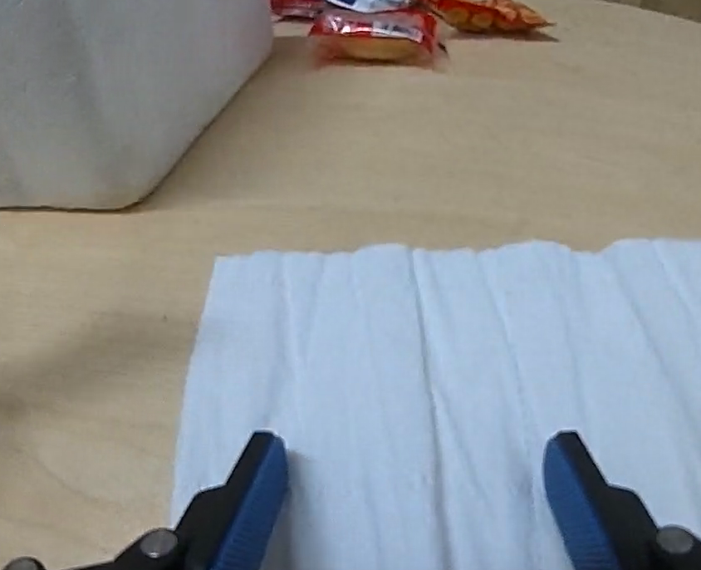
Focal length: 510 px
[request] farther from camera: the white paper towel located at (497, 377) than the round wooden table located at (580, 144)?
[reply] no
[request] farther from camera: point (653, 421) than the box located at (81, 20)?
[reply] no
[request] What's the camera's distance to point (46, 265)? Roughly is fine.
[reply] around 0.19 m
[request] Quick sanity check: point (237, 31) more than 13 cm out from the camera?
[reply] yes
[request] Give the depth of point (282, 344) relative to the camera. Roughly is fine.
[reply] around 0.15 m
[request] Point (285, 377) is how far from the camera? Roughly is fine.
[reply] around 0.14 m
